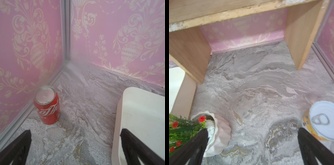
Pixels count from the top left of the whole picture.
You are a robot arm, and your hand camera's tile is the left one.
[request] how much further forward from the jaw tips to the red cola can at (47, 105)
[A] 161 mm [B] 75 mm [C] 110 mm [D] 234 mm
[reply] C
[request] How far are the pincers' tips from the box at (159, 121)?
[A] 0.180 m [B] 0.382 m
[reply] B
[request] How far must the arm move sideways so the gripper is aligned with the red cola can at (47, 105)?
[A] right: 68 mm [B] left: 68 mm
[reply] B
